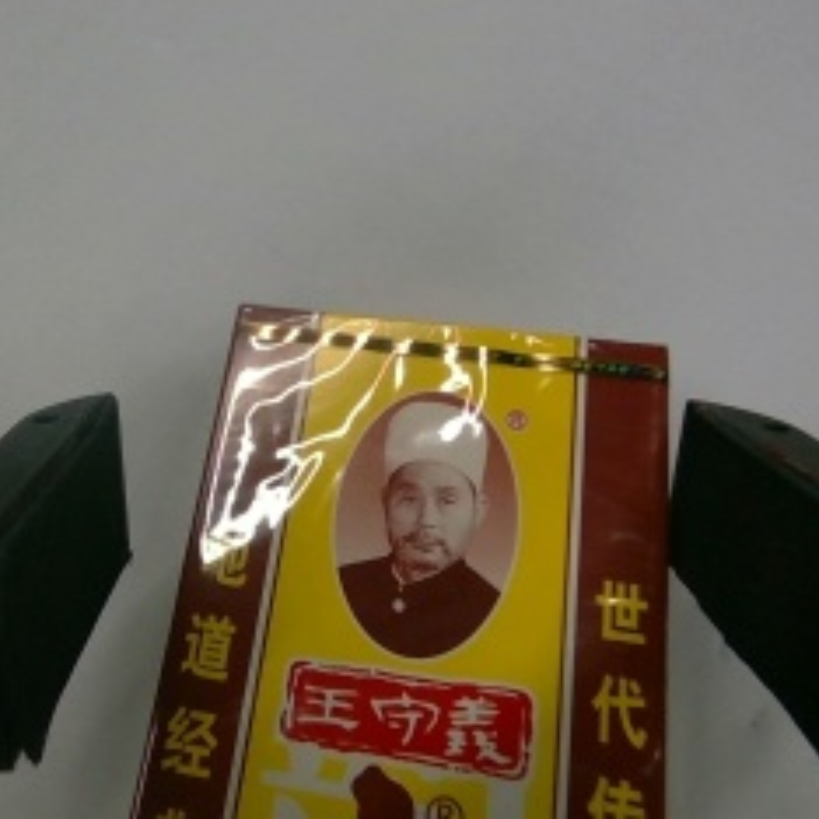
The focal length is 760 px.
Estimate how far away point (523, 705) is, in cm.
8.8
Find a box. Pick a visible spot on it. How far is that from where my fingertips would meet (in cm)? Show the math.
Where the fingertips would meet: pixel (387, 450), depth ≈ 11.4 cm
Box: pixel (418, 656), depth ≈ 9.1 cm
Forward = object depth - fingertip depth = 9.1 - 11.4 = -2.3 cm
Right of the fingertips ≈ 0.2 cm
Down from the fingertips ≈ 2.3 cm
Straight-line distance = √(forward² + right² + down²) = √((-2.3)² + 0.2² + 2.3²) = 3.3 cm
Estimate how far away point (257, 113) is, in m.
0.150
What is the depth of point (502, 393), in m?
0.101
